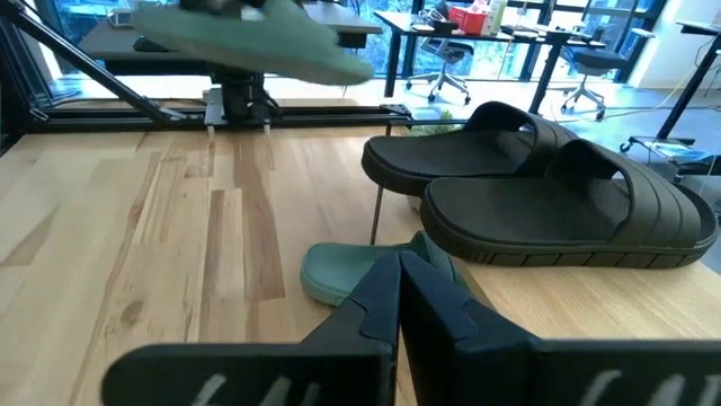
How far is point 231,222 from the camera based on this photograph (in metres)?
0.502

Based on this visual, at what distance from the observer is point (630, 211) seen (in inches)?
10.27

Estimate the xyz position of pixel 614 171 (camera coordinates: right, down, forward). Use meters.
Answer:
(0.223, -0.029, 0.324)

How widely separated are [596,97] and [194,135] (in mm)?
4164

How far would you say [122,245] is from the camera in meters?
0.444

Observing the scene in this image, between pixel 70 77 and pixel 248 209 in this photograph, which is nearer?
pixel 248 209

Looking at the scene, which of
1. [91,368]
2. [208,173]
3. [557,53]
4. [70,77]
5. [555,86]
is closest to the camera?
[91,368]

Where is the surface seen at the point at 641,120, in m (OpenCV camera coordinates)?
(2.798, -0.860, 3.668)

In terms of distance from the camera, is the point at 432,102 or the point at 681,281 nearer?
the point at 681,281

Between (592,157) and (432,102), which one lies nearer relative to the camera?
(592,157)

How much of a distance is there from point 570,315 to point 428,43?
3750 mm

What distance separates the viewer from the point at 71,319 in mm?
354

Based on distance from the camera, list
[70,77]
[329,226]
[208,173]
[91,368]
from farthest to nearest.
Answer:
[70,77]
[208,173]
[329,226]
[91,368]

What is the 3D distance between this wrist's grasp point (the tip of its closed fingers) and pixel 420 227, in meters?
0.434

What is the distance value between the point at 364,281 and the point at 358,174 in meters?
0.568

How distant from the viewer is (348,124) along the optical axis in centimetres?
82.4

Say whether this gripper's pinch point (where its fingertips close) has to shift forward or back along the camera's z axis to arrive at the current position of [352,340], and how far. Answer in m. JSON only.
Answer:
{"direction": "back", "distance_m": 0.051}

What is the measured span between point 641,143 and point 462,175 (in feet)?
11.834

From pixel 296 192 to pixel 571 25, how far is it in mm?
4082

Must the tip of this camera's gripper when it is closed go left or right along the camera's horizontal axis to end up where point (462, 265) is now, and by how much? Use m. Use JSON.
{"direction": "right", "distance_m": 0.057}

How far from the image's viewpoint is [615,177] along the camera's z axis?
330 mm

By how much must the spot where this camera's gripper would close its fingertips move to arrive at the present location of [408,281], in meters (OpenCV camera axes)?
(-0.001, -0.001, -0.023)

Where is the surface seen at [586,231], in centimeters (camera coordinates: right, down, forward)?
(16.1, 2.0, 26.5)

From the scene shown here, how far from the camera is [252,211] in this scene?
0.526 metres

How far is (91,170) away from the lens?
1.868 ft

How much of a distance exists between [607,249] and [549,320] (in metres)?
0.078

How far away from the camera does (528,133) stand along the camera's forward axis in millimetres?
404
